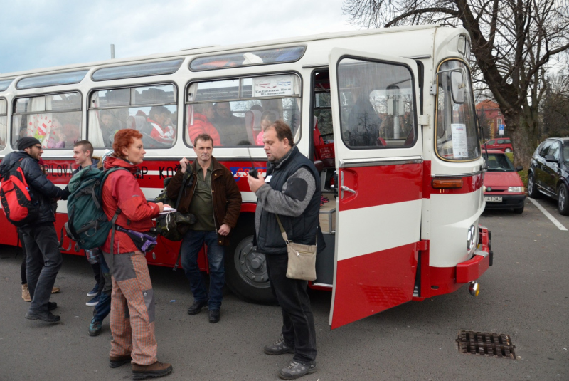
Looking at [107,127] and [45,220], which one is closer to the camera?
[45,220]

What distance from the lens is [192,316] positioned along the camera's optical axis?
16.6ft

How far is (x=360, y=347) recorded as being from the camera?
4234mm

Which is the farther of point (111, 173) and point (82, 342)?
point (82, 342)

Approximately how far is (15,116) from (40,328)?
11.5ft

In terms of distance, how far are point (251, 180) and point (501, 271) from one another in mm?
4423

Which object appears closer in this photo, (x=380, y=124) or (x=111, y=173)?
(x=111, y=173)

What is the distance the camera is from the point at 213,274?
4.91 meters

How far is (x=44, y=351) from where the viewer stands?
427 cm

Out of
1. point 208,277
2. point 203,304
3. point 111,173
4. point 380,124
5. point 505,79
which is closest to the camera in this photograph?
point 111,173

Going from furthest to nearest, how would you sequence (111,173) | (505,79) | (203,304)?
(505,79) → (203,304) → (111,173)

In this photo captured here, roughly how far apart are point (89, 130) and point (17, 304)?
2.22m

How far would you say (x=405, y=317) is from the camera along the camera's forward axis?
491 cm

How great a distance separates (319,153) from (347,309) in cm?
239

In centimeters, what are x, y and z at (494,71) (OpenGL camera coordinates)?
(746, 421, -1731)

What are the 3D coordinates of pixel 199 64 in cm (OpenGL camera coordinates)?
(-95, 141, -546)

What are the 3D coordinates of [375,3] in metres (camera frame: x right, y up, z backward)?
(3.13, 6.40, -16.69)

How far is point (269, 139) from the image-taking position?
140 inches

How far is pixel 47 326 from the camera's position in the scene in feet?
15.9

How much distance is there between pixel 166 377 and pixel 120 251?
105cm

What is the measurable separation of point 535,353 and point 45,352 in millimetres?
4169

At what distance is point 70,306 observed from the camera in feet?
17.7

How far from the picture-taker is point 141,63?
231 inches
